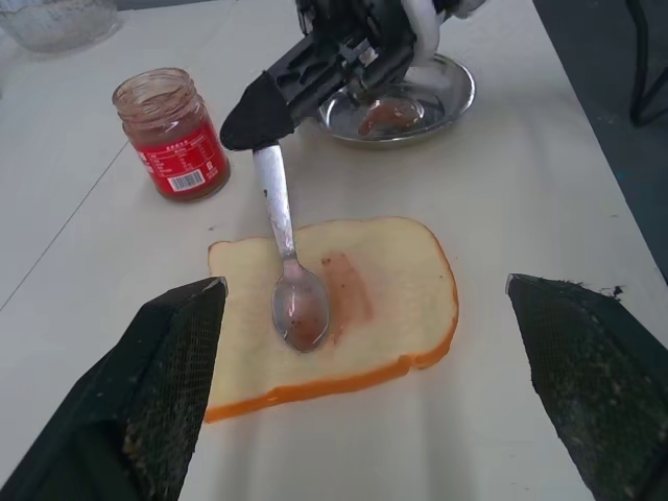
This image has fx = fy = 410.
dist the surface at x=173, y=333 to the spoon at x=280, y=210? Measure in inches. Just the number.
5.7
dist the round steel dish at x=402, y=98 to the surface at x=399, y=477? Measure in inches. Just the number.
11.5
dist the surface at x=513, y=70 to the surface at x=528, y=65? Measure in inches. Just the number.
0.7
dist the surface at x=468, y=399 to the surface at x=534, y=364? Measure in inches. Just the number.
4.0
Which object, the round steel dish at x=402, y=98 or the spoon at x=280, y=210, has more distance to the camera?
round steel dish
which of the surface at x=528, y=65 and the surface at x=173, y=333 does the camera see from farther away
surface at x=528, y=65
